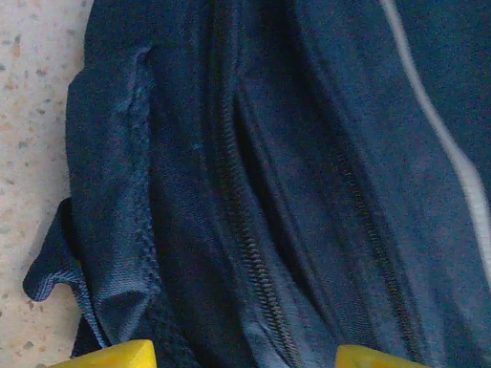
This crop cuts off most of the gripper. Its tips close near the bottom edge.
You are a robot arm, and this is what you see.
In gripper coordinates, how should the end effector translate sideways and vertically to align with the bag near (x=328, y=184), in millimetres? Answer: 33 millimetres to the right, then 21 millimetres up
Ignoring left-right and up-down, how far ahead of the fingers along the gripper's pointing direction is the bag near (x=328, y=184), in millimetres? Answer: 73 millimetres
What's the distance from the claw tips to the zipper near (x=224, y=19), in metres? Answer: 0.111 metres
